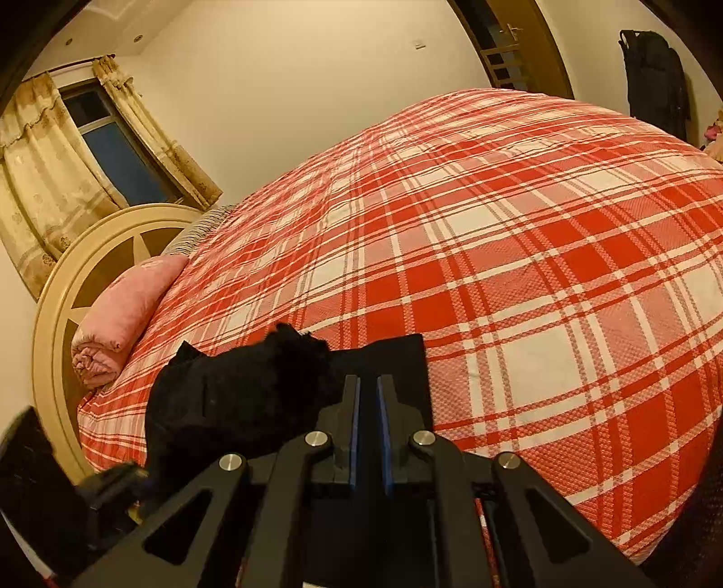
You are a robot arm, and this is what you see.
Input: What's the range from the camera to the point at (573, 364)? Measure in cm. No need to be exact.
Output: ~13 cm
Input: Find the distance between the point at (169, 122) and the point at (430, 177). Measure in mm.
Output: ~2349 mm
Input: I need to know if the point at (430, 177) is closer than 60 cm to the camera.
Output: yes
